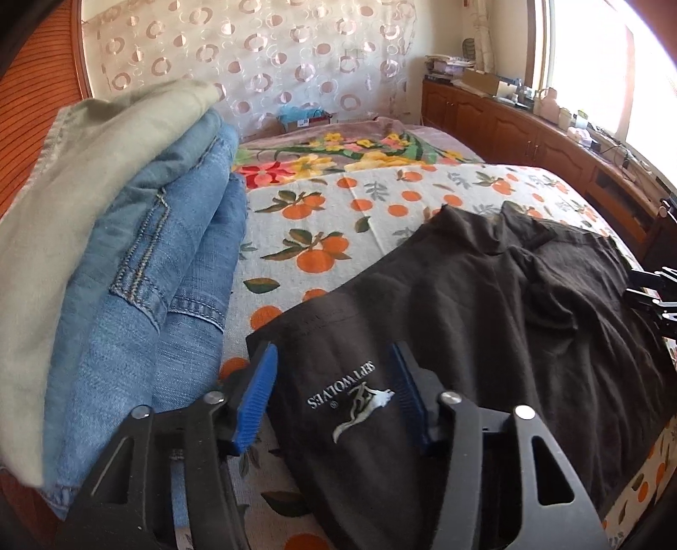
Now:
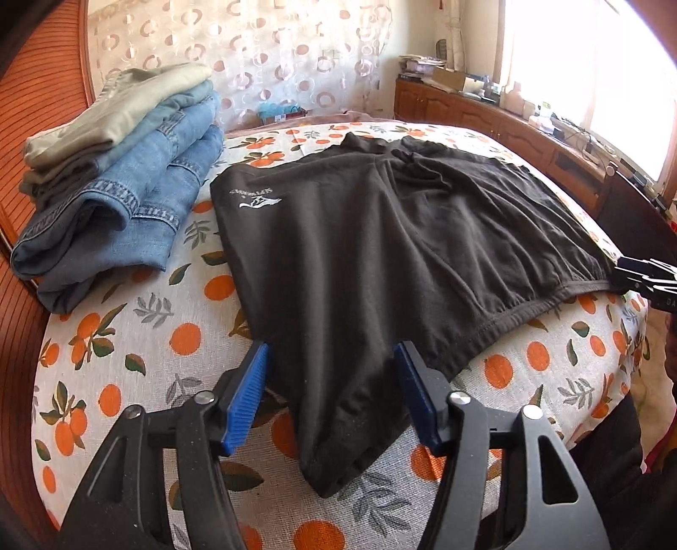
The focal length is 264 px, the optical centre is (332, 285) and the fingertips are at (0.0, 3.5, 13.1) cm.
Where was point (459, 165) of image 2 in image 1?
[567, 259]
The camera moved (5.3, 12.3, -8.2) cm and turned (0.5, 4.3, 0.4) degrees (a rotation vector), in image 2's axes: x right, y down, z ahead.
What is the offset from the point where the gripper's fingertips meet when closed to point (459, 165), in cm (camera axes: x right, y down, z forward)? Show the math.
Match in image 1: (567, 259)
Lens distortion: too large to triangulate
Depth ≈ 25.9 cm
Right of the camera ≈ 14.9 cm
Down from the camera ≈ -14.0 cm
Offset = (right, down, depth) - fingertips = (14.9, -14.0, 25.9) - (0.0, 3.5, 13.1) = (14.9, -17.5, 12.8) cm
Between the fingers? no
